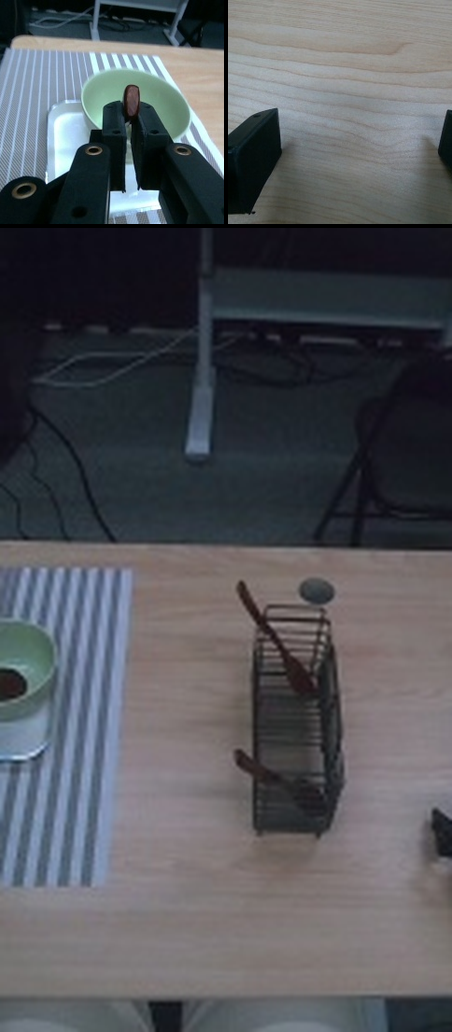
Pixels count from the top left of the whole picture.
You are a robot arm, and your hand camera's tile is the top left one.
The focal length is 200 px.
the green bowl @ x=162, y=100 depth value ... 26.0 centimetres
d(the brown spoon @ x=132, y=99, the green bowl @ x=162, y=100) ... 17.5 centimetres
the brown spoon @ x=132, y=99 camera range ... 9.6 centimetres
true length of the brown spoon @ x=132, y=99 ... 1.5 centimetres
